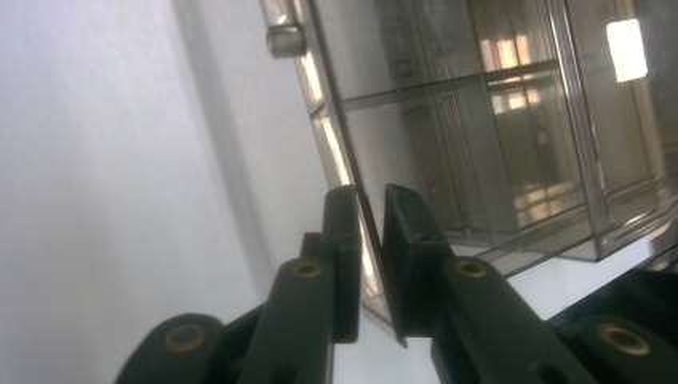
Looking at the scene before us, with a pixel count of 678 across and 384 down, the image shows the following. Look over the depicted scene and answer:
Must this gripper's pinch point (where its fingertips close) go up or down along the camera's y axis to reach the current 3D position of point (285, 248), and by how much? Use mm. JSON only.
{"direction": "down", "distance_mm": 24}

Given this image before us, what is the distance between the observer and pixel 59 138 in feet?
0.51

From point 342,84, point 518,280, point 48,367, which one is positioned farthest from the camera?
point 518,280

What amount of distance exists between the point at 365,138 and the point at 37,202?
15.9cm

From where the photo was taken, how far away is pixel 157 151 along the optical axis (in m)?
0.17

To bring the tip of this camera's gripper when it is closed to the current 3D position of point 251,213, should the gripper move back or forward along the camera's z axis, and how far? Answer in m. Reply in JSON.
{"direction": "forward", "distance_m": 0.073}

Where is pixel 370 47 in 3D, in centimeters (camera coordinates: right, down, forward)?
(2.0, -9.0, 21.5)

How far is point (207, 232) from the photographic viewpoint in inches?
6.95

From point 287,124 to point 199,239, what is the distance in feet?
0.25

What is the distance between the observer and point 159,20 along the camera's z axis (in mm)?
172

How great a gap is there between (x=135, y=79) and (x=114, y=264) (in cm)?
8.9

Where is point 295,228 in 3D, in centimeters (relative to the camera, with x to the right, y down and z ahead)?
(-2.4, 2.0, 19.2)

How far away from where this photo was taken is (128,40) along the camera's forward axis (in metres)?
0.17

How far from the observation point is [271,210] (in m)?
0.19

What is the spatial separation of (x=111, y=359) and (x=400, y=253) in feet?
0.51

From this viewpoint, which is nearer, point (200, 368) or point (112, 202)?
point (200, 368)

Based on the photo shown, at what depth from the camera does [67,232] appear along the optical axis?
0.15 metres

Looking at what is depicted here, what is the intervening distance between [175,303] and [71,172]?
7.7 centimetres

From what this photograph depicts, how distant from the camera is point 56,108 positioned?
0.508 feet

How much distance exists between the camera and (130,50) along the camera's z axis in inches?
6.55

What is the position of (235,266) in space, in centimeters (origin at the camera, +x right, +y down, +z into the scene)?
(-5.3, 3.9, 18.1)

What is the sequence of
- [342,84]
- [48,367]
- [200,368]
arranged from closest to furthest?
[200,368] < [48,367] < [342,84]

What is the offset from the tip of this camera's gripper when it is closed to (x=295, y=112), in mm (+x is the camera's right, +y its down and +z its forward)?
(-33, -51, 84)

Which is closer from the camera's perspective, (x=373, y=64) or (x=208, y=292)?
(x=208, y=292)

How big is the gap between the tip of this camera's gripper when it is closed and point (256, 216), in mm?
90

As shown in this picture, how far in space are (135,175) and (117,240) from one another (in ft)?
0.10

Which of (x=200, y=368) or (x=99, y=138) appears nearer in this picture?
(x=200, y=368)
